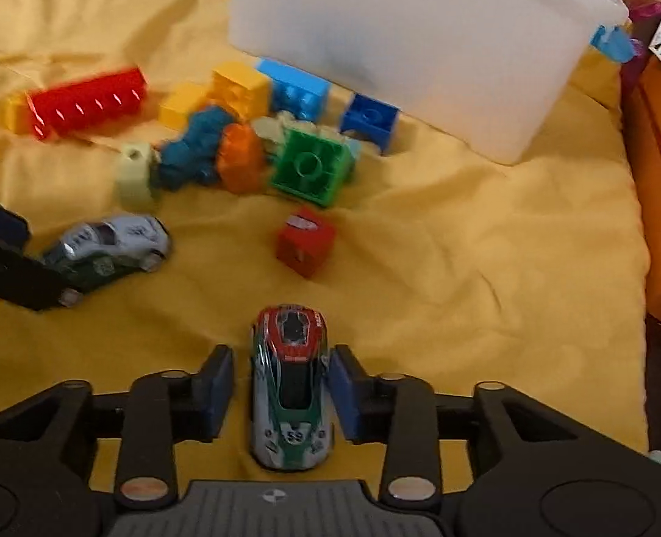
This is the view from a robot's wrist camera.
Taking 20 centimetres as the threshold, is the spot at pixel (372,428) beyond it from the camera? no
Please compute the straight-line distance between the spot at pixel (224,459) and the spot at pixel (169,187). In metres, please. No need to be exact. 0.13
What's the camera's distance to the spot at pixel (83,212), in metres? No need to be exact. 0.19
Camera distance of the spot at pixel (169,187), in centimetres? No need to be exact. 21
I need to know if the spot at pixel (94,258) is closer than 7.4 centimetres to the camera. no
